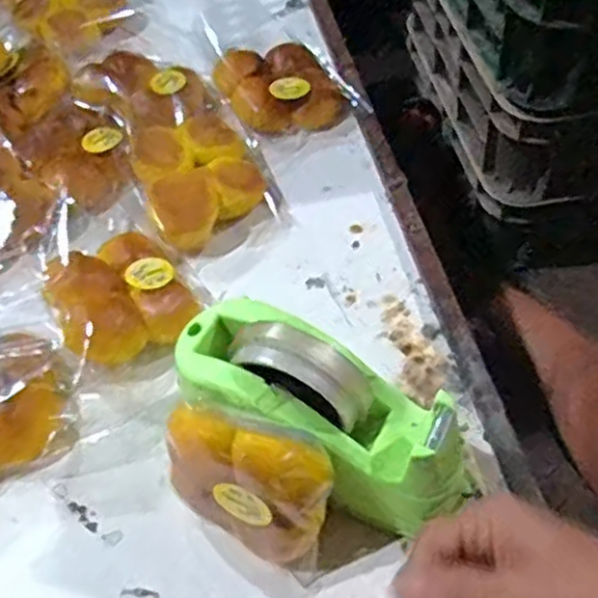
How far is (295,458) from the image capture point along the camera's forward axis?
0.428 metres

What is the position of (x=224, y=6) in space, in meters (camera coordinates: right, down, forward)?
(-0.094, -0.367, 0.904)

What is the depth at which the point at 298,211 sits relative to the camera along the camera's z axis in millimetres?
678

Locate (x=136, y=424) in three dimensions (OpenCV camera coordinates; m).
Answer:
(-0.122, 0.095, 0.558)

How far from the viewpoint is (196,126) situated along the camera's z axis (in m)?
0.690

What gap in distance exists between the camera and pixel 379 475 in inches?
17.86

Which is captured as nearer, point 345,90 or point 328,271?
point 328,271

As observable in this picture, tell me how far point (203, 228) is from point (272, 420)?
0.260 meters

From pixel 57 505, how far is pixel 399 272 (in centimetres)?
32.5

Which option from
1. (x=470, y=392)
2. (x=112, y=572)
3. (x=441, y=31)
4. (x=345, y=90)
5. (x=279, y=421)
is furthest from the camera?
(x=441, y=31)

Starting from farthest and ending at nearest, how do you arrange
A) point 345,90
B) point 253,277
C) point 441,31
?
1. point 441,31
2. point 345,90
3. point 253,277

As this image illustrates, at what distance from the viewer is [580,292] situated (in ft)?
3.219

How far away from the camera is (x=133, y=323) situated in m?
0.571

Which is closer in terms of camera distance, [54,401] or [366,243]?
[54,401]

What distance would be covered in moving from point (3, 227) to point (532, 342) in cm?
51.2

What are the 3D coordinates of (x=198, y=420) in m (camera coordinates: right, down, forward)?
(-0.059, 0.071, 0.436)

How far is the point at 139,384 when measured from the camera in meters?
0.568

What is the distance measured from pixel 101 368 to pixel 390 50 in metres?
1.042

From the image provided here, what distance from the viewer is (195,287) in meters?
0.632

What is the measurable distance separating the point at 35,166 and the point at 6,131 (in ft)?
0.214

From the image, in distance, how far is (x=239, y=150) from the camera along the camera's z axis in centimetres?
69.5

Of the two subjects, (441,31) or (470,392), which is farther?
(441,31)

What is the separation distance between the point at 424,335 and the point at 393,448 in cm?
14.6
